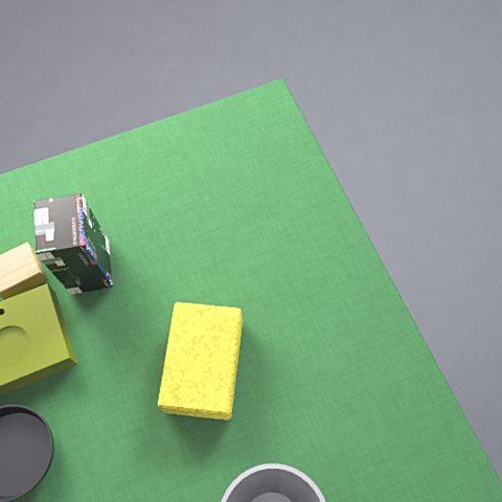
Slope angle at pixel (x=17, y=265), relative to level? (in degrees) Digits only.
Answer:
0
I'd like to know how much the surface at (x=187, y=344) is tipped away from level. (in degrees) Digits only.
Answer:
0
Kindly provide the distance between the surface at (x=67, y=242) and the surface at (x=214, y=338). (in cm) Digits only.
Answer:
14.7
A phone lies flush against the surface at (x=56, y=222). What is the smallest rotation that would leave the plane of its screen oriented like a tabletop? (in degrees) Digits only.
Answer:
0
